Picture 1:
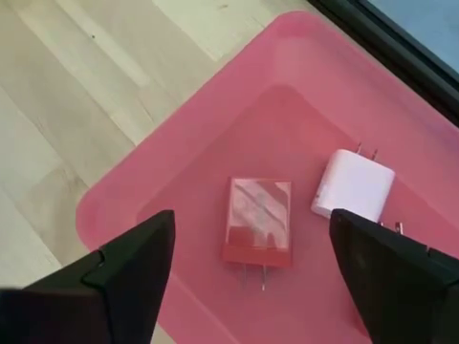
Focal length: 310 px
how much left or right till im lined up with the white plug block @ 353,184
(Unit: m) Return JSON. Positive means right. {"right_m": 0.072}
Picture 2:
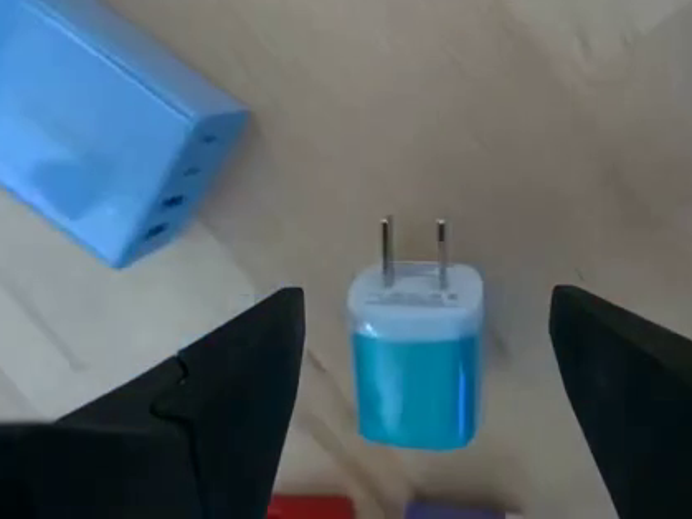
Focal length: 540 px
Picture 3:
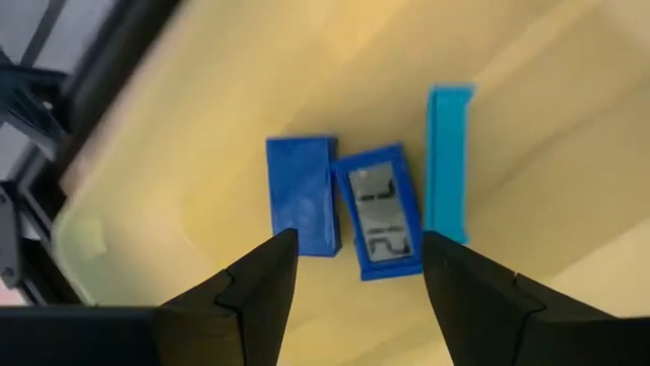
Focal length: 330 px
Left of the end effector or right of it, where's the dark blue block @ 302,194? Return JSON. {"value": "left"}
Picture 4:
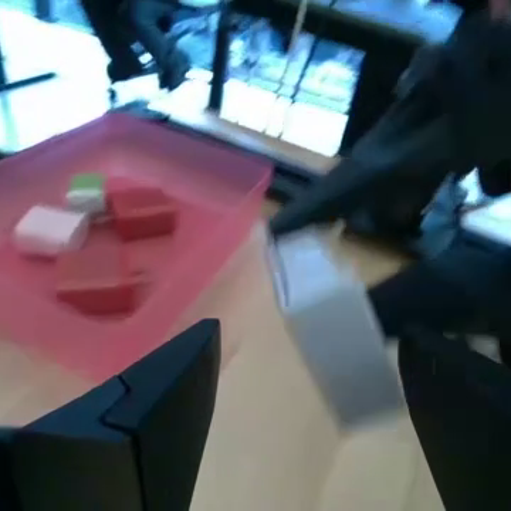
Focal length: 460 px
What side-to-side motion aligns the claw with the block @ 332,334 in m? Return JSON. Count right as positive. {"right_m": 0.003}
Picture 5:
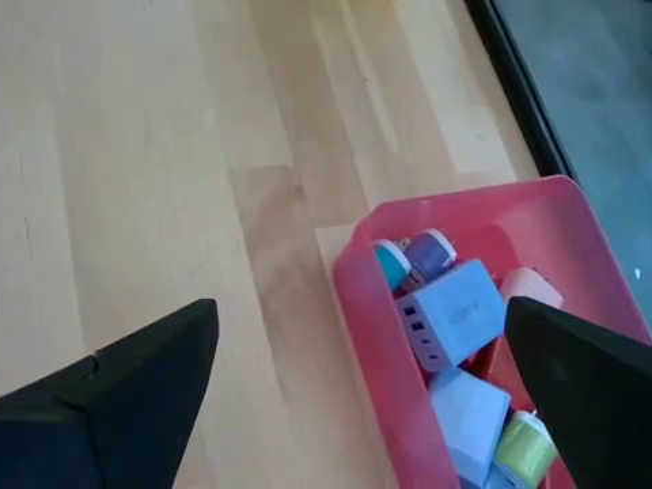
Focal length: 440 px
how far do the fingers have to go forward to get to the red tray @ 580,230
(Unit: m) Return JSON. {"value_m": 0.202}
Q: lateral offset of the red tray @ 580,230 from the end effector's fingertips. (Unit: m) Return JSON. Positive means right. {"right_m": 0.171}
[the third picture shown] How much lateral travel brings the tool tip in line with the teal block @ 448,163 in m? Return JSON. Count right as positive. {"right_m": 0.036}
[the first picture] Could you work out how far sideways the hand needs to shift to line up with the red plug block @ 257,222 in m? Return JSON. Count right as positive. {"right_m": 0.009}
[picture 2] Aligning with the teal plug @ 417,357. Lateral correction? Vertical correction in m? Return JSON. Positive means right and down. {"right_m": -0.004, "down_m": 0.011}
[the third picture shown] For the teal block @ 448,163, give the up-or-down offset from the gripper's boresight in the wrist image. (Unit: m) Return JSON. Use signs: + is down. {"down_m": -0.021}
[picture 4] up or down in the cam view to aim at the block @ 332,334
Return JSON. {"value": "up"}
